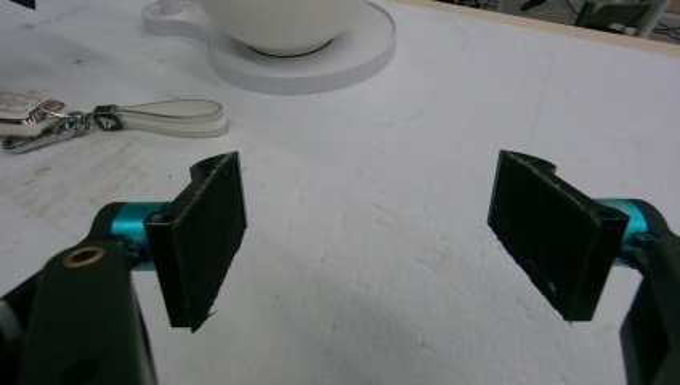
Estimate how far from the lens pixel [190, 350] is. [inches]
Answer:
~5.6 inches
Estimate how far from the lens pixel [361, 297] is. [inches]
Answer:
~6.1 inches
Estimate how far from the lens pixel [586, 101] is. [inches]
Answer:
~9.7 inches
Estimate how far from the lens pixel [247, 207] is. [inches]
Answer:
~7.5 inches
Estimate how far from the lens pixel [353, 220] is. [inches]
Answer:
~7.2 inches
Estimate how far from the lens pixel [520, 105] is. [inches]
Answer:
~9.7 inches
